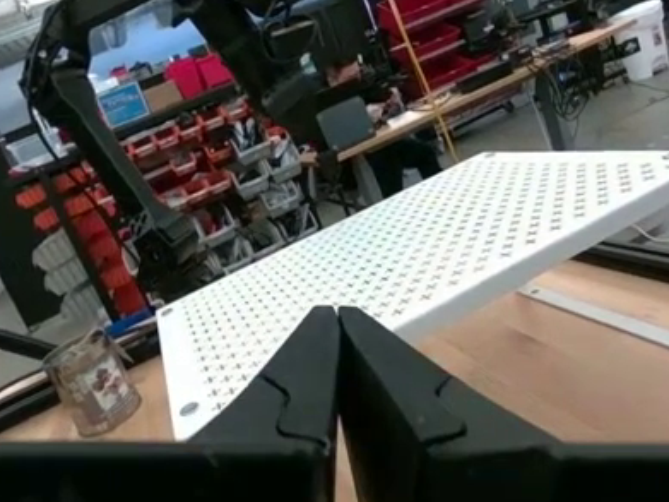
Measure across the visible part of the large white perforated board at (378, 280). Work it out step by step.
Physical size ~ 31.9 cm
Edge pixels: (167, 383), (646, 151)
Size in the image = sqrt((646 - 167)**2 + (383 - 151)**2) = 532 px
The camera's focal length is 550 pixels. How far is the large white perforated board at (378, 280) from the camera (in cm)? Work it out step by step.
Distance from the camera = focal length * physical size / size in the image = 550 * 31.9 / 532 = 33.0 cm
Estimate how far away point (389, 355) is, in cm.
8.1
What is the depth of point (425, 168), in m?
2.859
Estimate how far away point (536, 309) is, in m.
0.481
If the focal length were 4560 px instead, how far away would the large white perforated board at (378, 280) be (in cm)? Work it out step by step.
Distance from the camera = focal length * physical size / size in the image = 4560 * 31.9 / 532 = 273.4 cm
